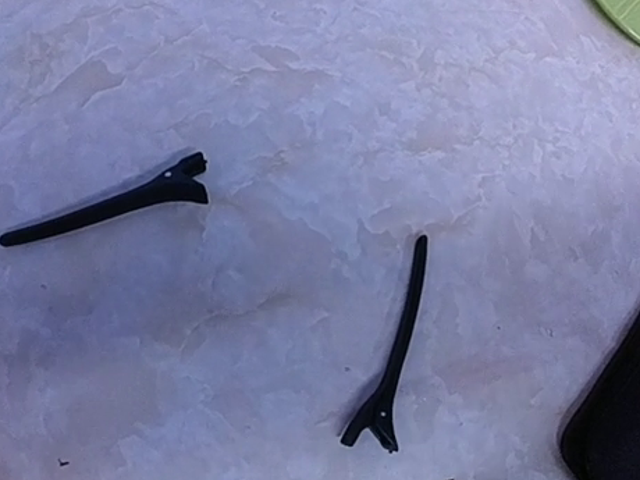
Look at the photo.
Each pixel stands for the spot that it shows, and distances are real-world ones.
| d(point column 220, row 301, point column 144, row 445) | 3.2 in. |
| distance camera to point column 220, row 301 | 9.2 in. |
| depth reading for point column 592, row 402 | 9.8 in. |
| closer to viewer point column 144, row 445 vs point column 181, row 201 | Point column 144, row 445. |
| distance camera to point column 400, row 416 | 9.3 in. |
